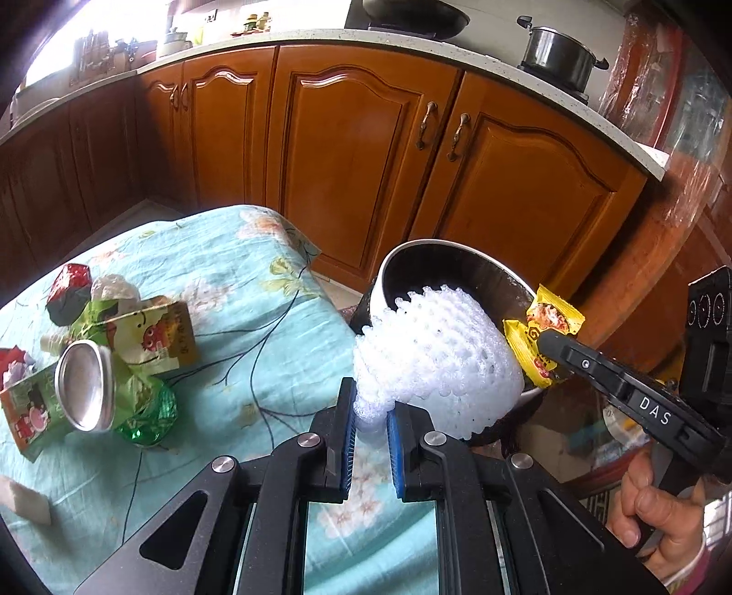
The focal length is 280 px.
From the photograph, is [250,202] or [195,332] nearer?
[195,332]

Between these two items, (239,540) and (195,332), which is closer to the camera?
(239,540)

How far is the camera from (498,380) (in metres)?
0.114

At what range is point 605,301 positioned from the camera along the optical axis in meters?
0.541

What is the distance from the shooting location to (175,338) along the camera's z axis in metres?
0.178

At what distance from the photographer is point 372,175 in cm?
61.8

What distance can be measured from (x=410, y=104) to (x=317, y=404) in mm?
579

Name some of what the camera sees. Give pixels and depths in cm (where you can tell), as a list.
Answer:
- teal floral tablecloth [256,328]: 22.6 cm
- white foam mesh fruit sleeve [439,348]
- crushed silver can [84,387]
- round white-rimmed dark bin [412,250]: 31.0 cm

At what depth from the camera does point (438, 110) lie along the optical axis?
0.454m

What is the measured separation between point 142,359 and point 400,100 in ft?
2.011

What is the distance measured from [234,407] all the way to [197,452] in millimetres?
45

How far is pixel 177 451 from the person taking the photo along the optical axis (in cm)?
14.6

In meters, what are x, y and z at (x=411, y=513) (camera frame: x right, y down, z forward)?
(0.026, 0.129, 0.149)

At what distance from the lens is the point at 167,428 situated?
0.466ft

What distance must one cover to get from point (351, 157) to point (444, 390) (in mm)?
641

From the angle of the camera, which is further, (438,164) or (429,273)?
(438,164)

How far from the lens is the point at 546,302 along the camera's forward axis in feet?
0.605

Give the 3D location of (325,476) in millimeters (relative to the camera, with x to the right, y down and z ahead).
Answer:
(-12, 46, 70)
